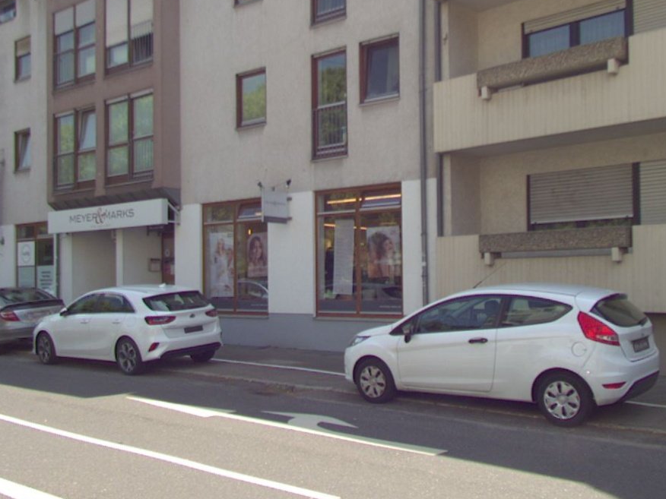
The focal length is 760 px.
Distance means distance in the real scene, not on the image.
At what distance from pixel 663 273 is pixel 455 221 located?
13.1ft

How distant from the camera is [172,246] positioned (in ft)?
69.5

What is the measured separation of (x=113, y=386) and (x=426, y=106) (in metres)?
7.45

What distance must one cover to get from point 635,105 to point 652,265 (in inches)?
90.8

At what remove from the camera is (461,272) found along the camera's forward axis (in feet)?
43.8

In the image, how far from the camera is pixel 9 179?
23495mm

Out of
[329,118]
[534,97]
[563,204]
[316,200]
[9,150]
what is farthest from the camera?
[9,150]

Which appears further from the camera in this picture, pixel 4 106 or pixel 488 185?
pixel 4 106

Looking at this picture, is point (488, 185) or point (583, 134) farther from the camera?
point (488, 185)

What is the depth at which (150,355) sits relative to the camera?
12355mm

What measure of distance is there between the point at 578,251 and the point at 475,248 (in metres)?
1.93

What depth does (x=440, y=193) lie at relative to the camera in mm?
13883

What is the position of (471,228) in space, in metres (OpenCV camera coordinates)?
(2.59, -0.38, 14.33)

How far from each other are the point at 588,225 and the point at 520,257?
1.67 m

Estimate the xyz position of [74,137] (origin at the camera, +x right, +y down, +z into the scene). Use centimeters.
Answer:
(-725, -303, 2099)

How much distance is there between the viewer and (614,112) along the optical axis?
11583 millimetres

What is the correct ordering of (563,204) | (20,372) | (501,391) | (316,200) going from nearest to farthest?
(501,391) < (563,204) < (20,372) < (316,200)

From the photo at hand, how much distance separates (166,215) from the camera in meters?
18.2

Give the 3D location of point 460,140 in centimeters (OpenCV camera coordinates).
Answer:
(223, -185, 1342)

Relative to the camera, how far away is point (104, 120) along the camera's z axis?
19.6 meters

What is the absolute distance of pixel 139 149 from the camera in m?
18.8

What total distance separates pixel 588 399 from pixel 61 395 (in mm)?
7380

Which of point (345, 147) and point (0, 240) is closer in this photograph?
point (345, 147)
